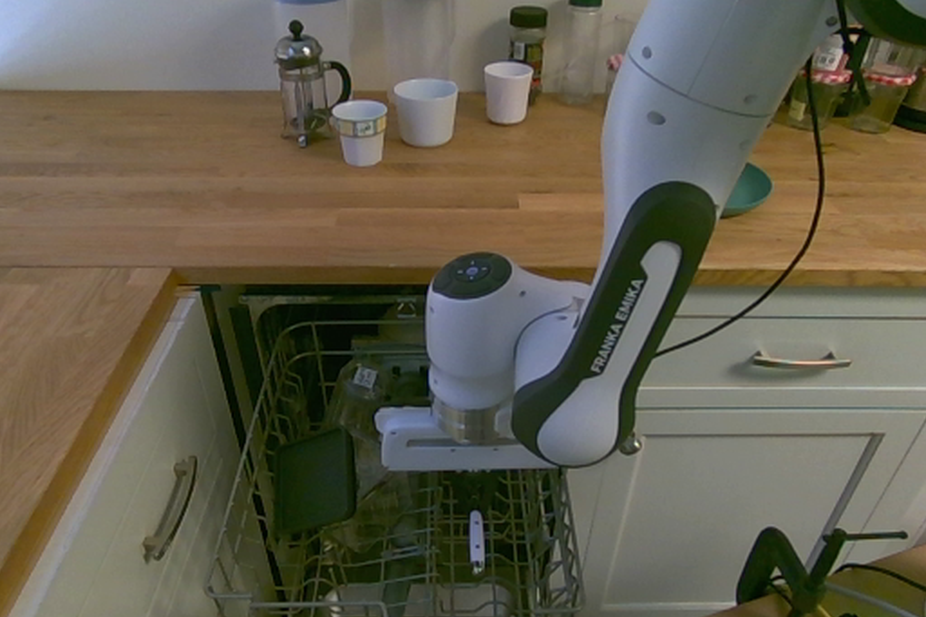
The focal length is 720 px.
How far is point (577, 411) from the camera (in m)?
0.562
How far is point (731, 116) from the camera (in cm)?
47.6
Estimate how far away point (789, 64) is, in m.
0.464
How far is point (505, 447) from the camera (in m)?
0.747
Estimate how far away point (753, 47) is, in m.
0.449
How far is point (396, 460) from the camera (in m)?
0.766
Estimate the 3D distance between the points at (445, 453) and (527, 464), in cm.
8.7
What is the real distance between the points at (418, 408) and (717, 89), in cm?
40.3
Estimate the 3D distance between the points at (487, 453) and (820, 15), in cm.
47.9
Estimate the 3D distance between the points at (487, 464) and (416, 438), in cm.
8.2
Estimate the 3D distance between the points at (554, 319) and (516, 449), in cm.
18.2
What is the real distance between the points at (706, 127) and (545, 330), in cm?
21.1
